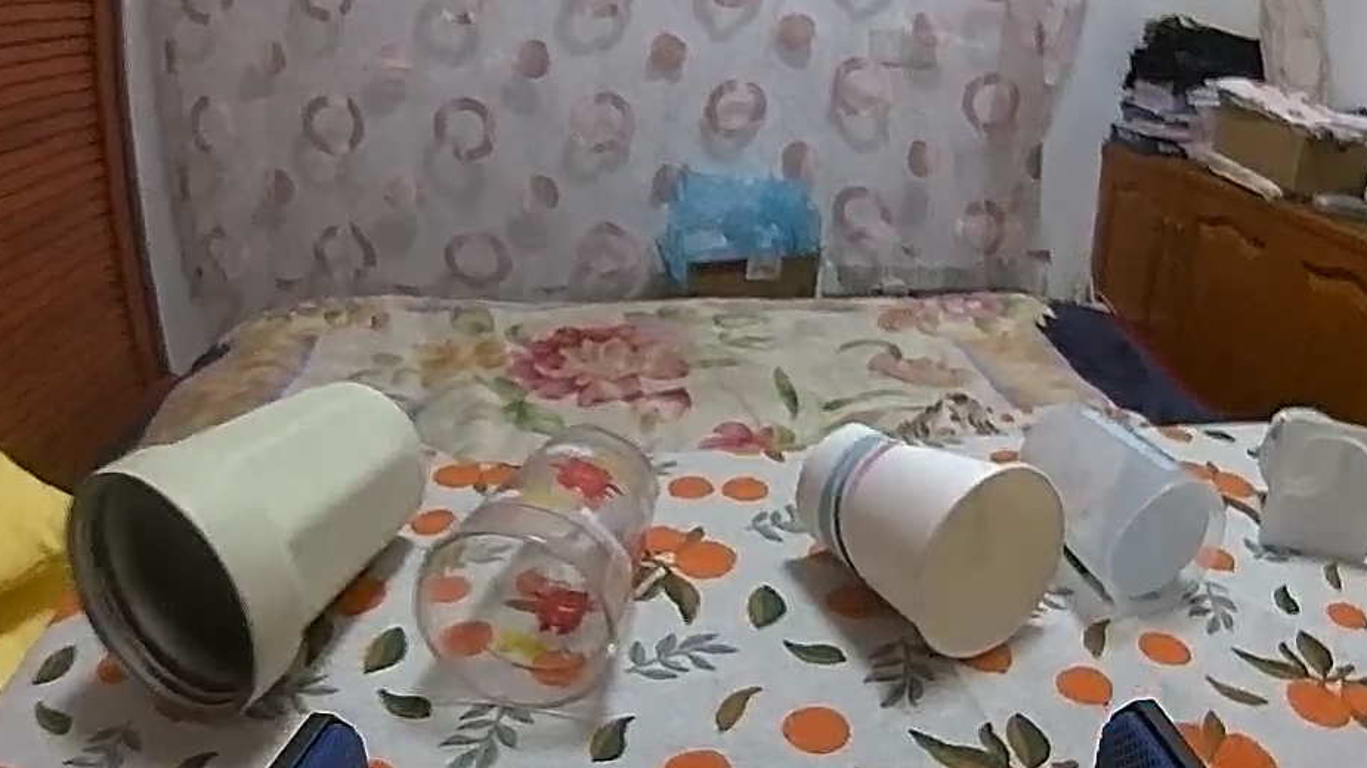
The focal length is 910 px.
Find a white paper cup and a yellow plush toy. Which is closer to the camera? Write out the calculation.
White paper cup: at (961, 539), depth ≈ 28.5 cm
Yellow plush toy: at (0, 560), depth ≈ 42.3 cm
Comparison: 28.5 < 42.3
Closer: white paper cup
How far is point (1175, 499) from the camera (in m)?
0.312
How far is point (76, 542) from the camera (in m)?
0.249
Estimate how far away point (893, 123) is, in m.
2.105
